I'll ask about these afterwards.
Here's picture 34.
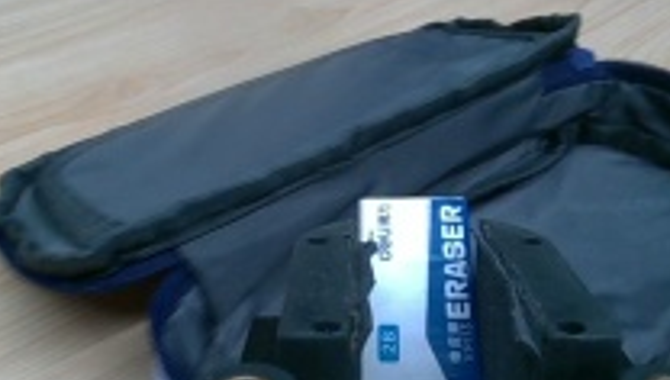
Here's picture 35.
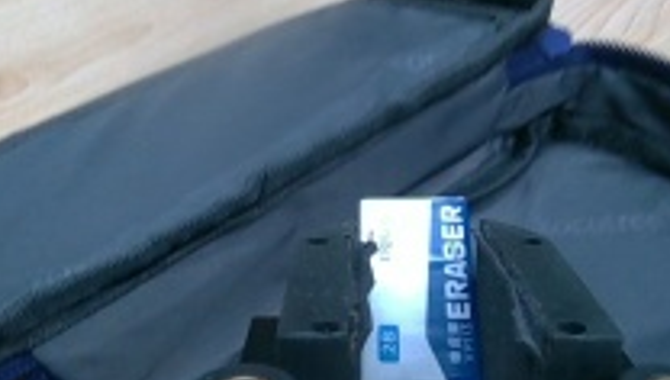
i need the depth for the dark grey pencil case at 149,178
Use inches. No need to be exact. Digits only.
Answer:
7
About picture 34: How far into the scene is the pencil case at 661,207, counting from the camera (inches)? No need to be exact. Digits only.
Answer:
10
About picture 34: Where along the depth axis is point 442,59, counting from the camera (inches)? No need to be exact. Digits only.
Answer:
10
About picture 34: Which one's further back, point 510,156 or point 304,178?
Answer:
point 510,156
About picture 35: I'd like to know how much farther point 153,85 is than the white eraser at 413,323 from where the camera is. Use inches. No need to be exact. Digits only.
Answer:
5
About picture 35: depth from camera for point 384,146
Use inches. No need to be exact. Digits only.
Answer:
7
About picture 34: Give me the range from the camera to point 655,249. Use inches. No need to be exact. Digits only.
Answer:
9
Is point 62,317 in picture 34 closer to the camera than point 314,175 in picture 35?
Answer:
Nope
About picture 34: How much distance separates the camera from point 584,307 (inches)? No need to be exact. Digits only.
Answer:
3
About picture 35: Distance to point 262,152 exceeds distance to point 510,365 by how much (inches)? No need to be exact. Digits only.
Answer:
4
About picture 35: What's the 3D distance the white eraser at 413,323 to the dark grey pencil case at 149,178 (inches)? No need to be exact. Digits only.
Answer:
4
